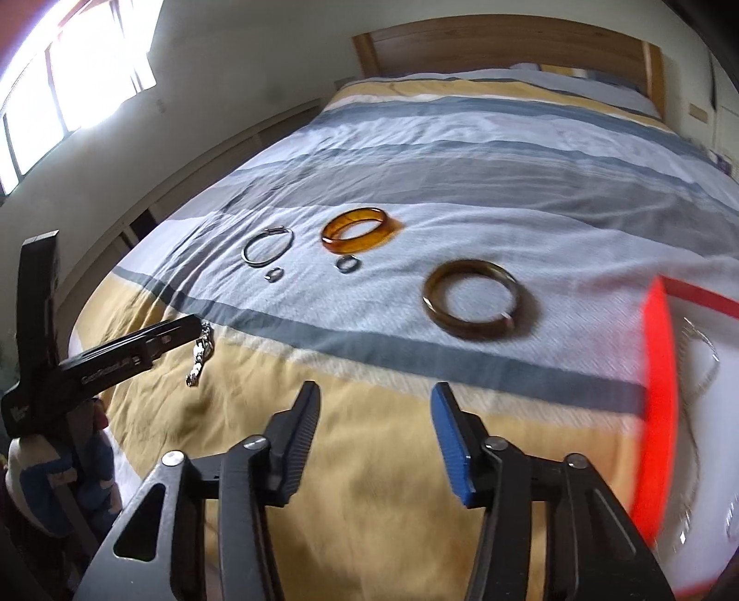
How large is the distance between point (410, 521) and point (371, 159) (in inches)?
20.12

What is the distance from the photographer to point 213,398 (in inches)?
7.66

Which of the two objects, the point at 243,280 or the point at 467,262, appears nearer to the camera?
the point at 467,262

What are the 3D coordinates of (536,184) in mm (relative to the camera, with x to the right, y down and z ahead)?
(199, -163, 287)

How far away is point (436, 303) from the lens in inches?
7.90

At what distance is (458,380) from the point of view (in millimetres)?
161

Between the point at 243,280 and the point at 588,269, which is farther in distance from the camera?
the point at 243,280

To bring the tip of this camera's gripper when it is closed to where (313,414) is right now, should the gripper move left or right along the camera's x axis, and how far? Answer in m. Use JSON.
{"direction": "left", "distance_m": 0.025}

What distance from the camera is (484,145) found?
0.406 metres

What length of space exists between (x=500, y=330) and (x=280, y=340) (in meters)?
0.165

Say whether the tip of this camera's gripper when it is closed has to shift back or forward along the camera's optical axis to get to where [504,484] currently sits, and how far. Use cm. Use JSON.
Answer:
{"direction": "back", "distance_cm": 7.2}

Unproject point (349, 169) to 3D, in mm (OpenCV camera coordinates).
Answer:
(-46, -249, 440)

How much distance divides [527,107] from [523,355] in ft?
2.996

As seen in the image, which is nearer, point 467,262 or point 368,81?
point 467,262

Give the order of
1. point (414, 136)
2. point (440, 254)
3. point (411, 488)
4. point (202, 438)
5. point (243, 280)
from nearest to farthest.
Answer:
1. point (411, 488)
2. point (202, 438)
3. point (440, 254)
4. point (243, 280)
5. point (414, 136)

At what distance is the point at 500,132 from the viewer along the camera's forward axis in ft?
1.470

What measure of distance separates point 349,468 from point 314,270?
0.187 m

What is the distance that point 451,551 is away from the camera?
3.83 inches

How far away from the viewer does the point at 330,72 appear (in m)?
1.425

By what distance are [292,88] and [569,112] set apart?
1.693 meters

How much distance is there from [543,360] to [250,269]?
30.4cm

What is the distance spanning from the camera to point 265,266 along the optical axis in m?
0.299

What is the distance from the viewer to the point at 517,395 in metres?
0.145

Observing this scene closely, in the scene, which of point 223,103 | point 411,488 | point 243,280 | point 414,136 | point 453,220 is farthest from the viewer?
point 223,103

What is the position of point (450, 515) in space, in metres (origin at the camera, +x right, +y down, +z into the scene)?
(0.036, 0.098, 0.111)

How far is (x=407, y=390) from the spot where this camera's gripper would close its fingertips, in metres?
0.041

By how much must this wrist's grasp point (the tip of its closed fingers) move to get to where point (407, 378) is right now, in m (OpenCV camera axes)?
(0.018, 0.002, 0.042)
